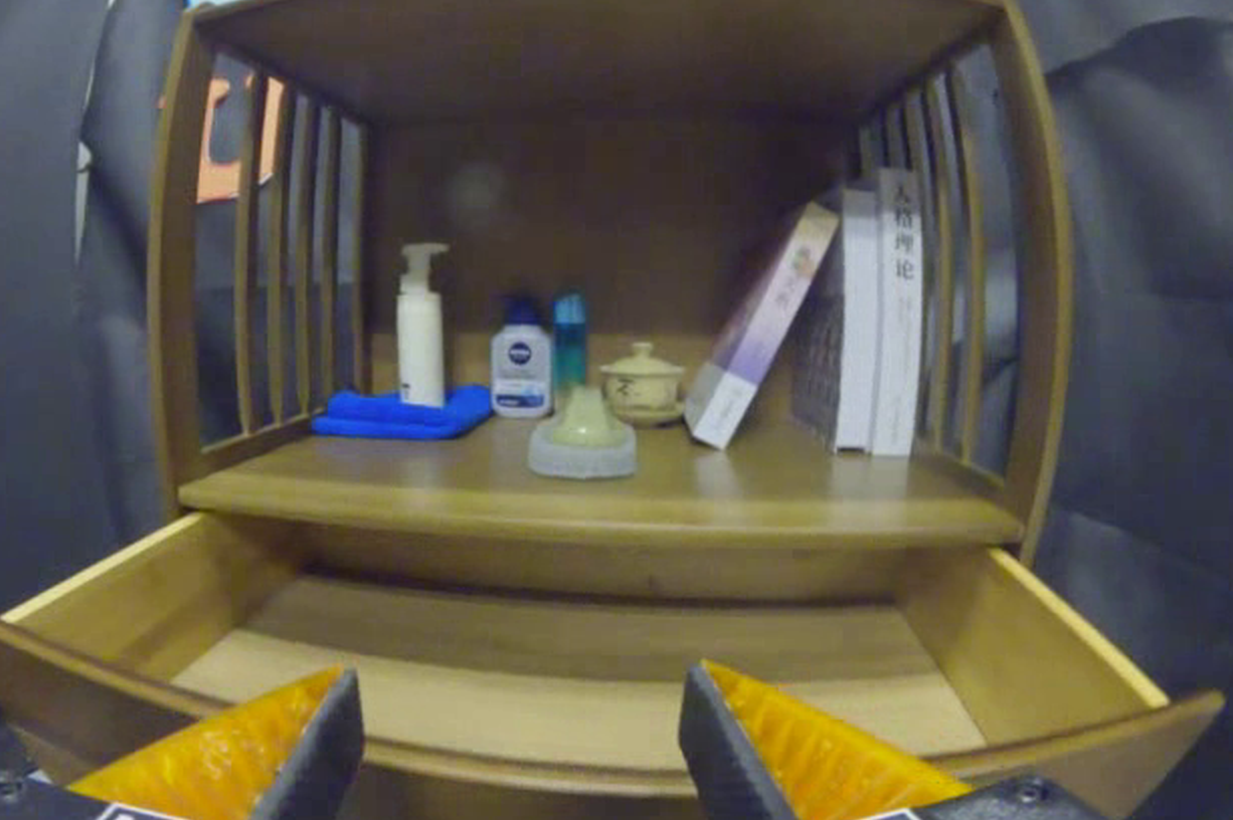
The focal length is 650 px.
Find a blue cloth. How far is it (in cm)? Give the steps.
Location: (365, 417)
Opposite edges: (314, 419), (489, 411)
Apparent size = sqrt((489 - 314)^2 + (419 - 411)^2) = 175 px
Actual size ≈ 16.3 cm
Depth = focal length * actual size / apparent size = 650 * 16.3 / 175 = 60.5 cm
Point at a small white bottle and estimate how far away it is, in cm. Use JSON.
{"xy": [417, 306], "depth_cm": 60.9}
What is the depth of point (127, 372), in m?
1.041
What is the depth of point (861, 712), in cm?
29.8
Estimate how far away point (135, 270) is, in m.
1.023
